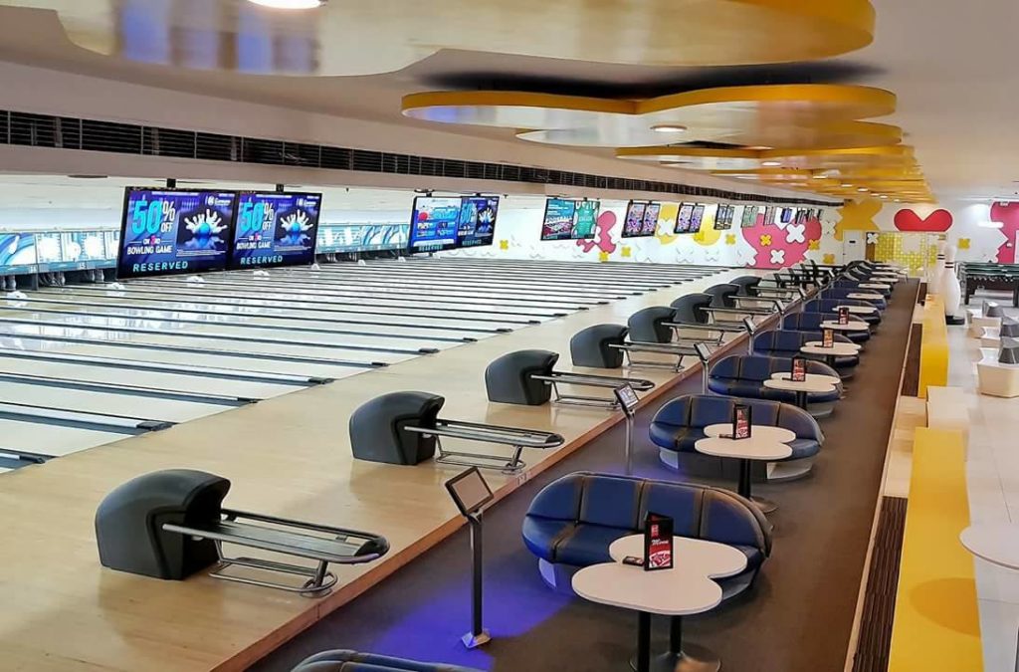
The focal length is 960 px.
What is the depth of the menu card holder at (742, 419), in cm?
548.8
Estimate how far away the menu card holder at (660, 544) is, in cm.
347.7
